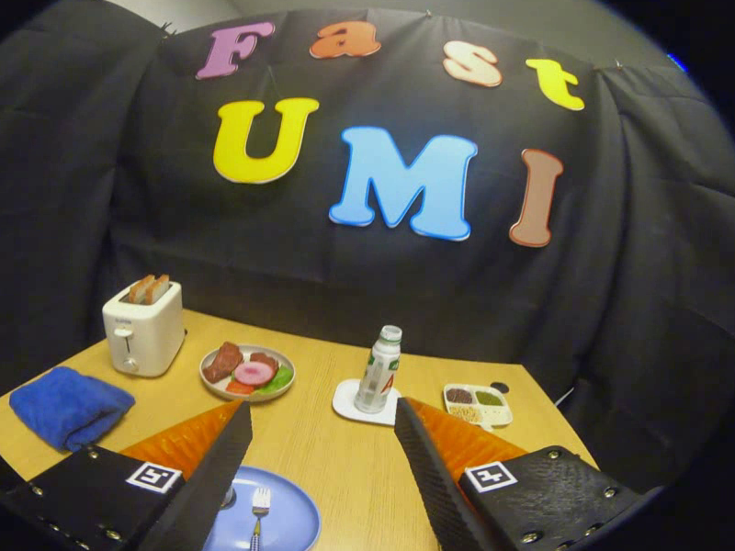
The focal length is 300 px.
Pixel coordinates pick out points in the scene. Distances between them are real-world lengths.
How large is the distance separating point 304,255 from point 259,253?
0.317 ft

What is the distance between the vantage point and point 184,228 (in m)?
0.59

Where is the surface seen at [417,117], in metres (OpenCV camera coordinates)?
(0.112, -0.367, 0.528)

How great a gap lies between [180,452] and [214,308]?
2.075ft

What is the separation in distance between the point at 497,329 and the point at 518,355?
0.374ft

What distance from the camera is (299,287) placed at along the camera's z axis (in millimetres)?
615

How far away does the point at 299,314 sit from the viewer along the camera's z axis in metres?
0.63

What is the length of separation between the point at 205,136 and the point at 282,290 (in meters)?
0.45

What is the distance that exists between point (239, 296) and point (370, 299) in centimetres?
28.9

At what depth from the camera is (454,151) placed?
21.31 inches

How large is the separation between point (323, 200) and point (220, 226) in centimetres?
23.6

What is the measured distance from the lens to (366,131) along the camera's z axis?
537 mm

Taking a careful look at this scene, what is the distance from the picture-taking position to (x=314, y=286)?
61.4 cm

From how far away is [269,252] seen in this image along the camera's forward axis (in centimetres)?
59.6

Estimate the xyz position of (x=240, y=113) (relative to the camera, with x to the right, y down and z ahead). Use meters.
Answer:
(-0.263, -0.413, 0.526)

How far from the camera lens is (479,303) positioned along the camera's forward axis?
616 millimetres

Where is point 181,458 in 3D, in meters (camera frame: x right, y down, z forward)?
(-0.059, 0.070, 0.067)

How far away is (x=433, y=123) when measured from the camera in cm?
53.0
